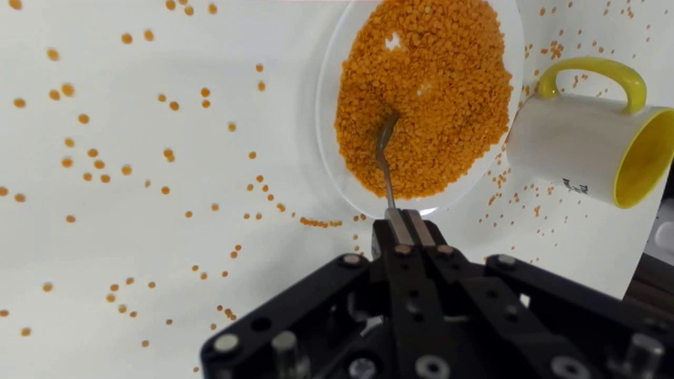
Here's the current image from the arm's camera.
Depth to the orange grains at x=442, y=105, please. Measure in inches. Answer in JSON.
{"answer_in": 10.7}
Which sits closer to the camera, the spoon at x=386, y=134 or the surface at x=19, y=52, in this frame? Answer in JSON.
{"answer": "surface at x=19, y=52"}
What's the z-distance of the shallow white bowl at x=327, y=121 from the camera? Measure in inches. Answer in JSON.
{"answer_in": 9.0}
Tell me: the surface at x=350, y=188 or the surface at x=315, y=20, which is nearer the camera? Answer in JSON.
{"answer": "surface at x=315, y=20"}
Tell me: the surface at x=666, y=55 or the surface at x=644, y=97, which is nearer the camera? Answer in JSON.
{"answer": "surface at x=644, y=97"}
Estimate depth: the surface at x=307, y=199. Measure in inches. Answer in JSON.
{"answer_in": 10.0}
